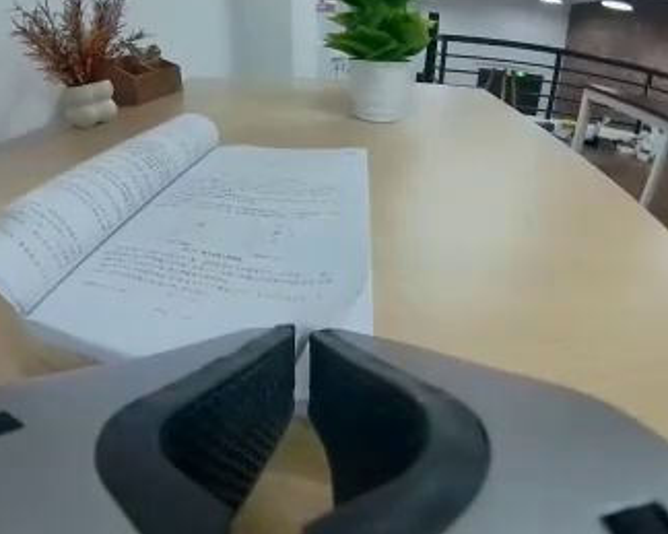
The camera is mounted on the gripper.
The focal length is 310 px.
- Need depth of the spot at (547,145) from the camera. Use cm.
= 39.5
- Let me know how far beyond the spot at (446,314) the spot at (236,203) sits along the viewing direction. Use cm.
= 5.2
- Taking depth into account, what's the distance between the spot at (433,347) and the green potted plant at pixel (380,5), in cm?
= 41.4
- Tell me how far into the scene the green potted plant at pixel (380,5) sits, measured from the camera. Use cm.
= 31.8
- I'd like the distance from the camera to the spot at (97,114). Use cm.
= 42.7
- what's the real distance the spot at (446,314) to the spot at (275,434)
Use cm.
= 11.0
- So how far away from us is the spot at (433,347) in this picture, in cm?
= 16.0
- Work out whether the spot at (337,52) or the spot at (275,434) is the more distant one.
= spot at (337,52)
